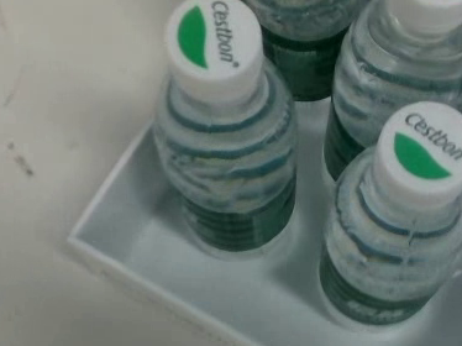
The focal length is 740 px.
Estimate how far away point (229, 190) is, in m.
0.30
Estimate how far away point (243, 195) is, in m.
0.31
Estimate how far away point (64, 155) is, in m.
0.43
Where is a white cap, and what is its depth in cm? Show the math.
Location: (214, 37)
Endpoints: (167, 48), (262, 48)
Size in the image = 262 - 167 = 95 px
True size ≈ 3.0 cm
Distance from the camera = focal length · true size / size in the image = 740 · 3.0 / 95 = 23.4 cm
